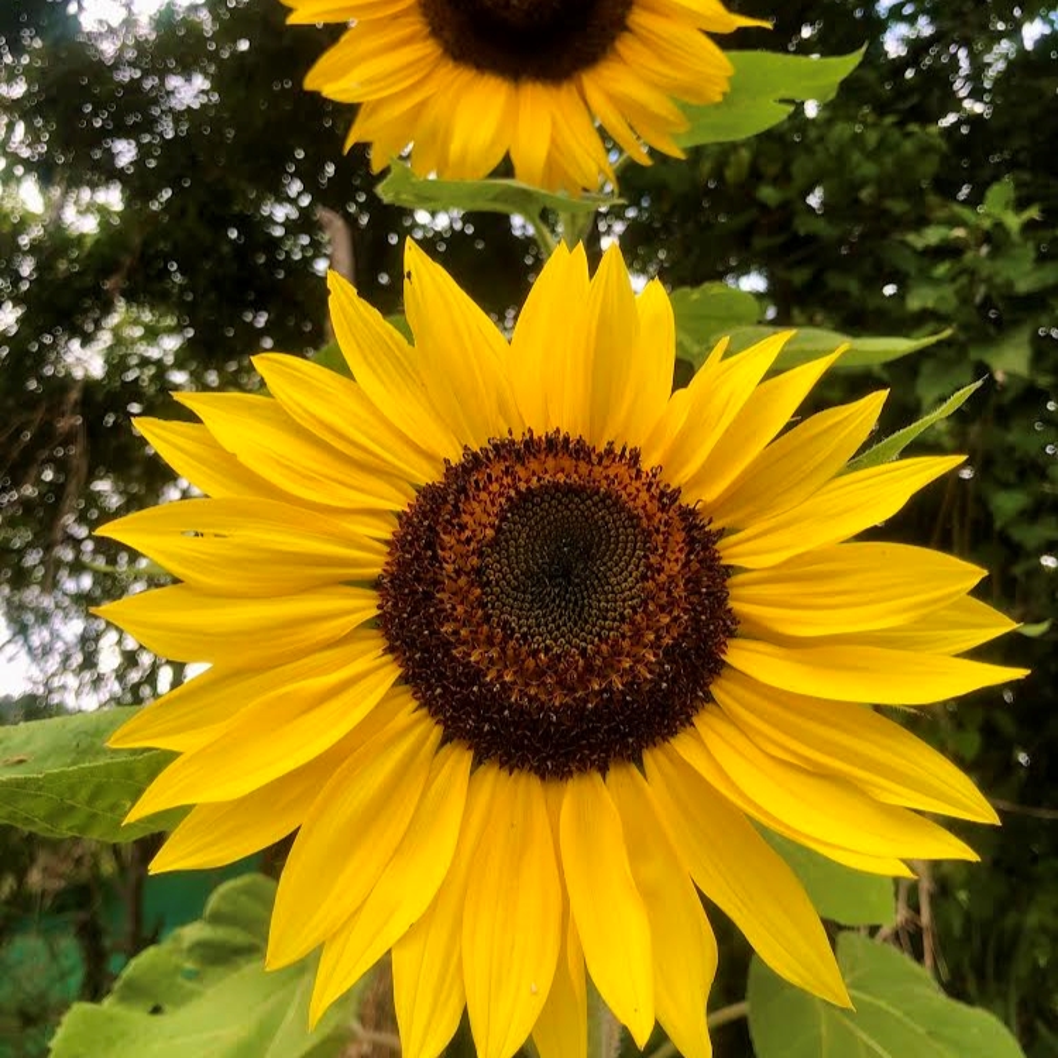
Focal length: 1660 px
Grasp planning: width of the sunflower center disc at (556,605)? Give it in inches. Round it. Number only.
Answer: 3
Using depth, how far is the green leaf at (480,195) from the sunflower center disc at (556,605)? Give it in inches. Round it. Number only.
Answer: 5
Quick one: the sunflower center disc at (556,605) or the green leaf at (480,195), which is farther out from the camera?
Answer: green leaf
